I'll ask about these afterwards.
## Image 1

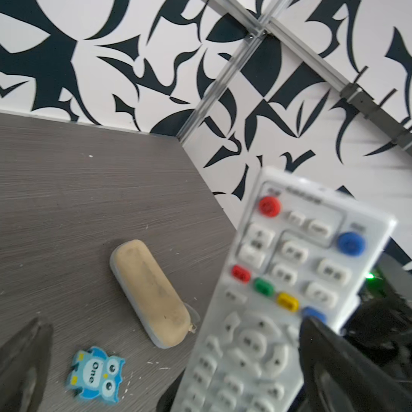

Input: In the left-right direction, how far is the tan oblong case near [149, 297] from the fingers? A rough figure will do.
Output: Something like 3 cm to the left.
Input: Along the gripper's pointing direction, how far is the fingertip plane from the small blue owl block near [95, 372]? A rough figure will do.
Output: Around 14 cm to go.
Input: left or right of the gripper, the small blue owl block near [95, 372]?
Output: Hmm, left.
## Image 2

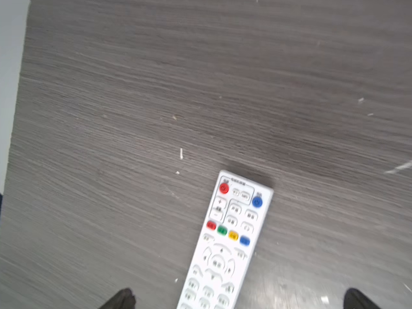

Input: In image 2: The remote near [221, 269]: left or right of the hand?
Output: Left, I think.
